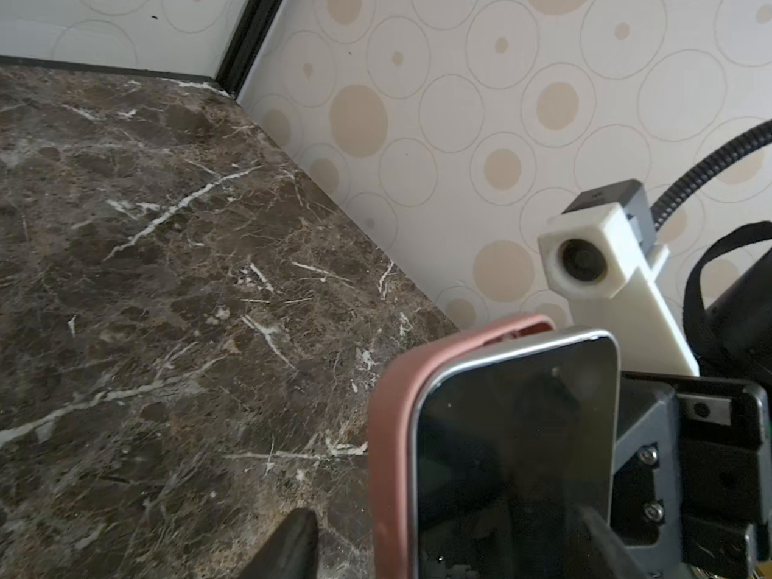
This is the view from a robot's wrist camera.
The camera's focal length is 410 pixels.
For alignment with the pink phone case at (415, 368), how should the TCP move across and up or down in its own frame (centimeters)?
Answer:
left by 0.4 cm; up by 3.7 cm
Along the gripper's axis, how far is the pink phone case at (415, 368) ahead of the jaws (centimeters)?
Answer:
1.0 cm
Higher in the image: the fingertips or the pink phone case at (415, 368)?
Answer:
the pink phone case at (415, 368)
